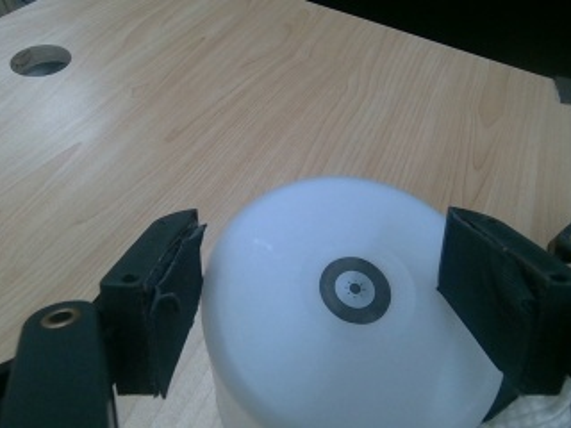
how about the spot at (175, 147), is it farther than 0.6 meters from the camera No
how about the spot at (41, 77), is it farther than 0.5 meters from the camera No
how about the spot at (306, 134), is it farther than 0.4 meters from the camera No
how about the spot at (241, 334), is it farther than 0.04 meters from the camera Yes
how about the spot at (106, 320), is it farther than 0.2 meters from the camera No
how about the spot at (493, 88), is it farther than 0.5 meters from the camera No
